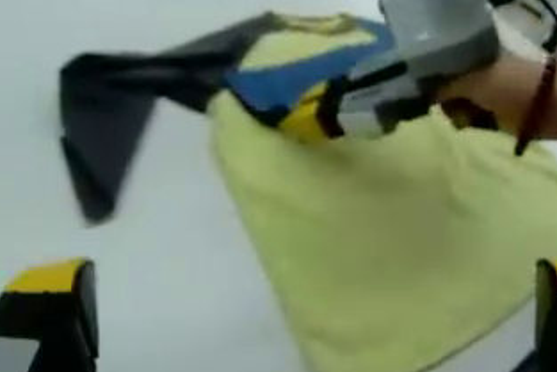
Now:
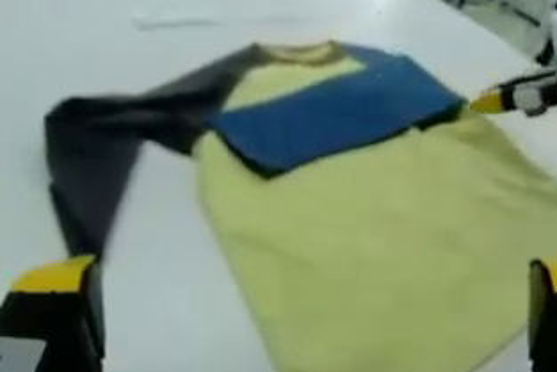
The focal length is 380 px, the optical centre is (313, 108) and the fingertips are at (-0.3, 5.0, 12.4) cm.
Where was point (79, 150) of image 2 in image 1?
[93, 101]
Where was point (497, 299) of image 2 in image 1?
[503, 269]
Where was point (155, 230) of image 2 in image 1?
[169, 183]
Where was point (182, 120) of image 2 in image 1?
[197, 78]
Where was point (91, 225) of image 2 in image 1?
[104, 176]
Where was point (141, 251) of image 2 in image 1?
[156, 203]
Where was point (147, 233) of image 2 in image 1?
[161, 185]
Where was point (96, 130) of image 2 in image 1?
[111, 84]
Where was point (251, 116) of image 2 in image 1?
[266, 78]
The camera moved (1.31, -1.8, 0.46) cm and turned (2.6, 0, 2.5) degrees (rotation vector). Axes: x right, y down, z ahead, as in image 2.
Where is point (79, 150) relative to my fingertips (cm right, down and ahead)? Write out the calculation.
In image 1: (93, 101)
Lens distortion: too large to triangulate
Depth ≈ 28.0 cm
Right of the camera ≈ -20.1 cm
Down from the camera ≈ 3.6 cm
From the fingertips = (right, down, depth) − fingertips = (-20.1, 3.6, 28.0) − (-0.3, 5.0, 12.4) = (-19.8, -1.4, 15.6) cm
Would closing now pinch that exact spot? no
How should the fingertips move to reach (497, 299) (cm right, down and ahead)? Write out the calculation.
In image 1: (503, 269)
Lens distortion: too large to triangulate
Depth ≈ 24.4 cm
Right of the camera ≈ 14.4 cm
Down from the camera ≈ 15.0 cm
From the fingertips = (right, down, depth) − fingertips = (14.4, 15.0, 24.4) − (-0.3, 5.0, 12.4) = (14.7, 10.0, 12.0) cm
Would closing now pinch that exact spot? no
